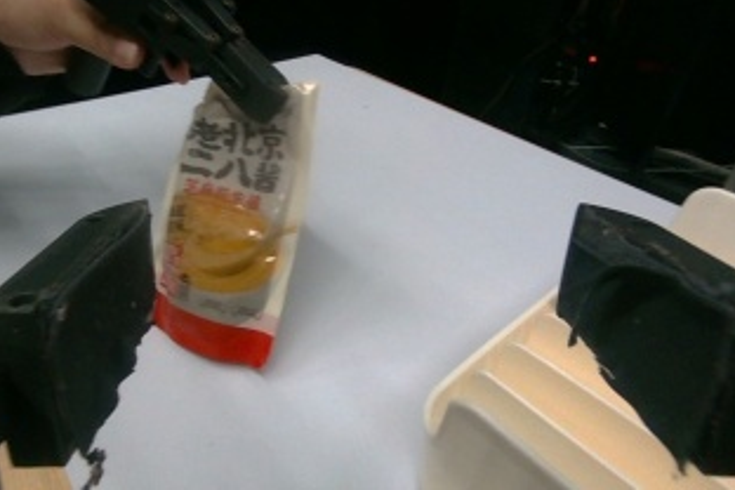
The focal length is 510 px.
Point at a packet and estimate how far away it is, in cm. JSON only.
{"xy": [239, 184], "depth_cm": 28.3}
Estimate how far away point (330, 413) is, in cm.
26.2
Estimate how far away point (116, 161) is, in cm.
46.7
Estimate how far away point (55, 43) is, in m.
0.28
